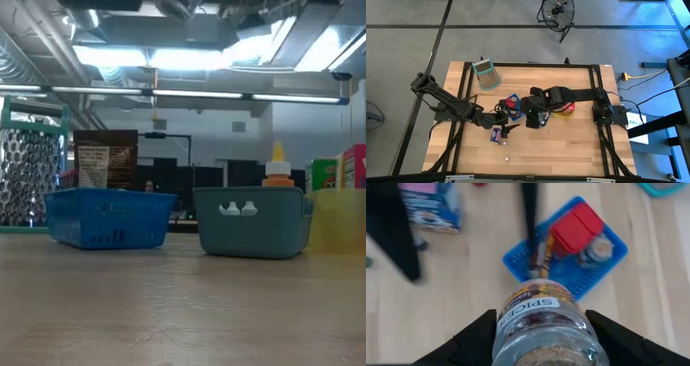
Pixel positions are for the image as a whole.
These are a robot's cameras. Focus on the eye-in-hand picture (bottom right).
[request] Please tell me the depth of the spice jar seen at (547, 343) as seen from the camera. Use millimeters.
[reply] 69 millimetres
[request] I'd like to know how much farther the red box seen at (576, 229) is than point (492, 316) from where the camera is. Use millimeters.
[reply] 202 millimetres
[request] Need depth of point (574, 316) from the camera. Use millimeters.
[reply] 81 millimetres
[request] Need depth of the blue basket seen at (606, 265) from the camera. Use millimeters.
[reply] 329 millimetres
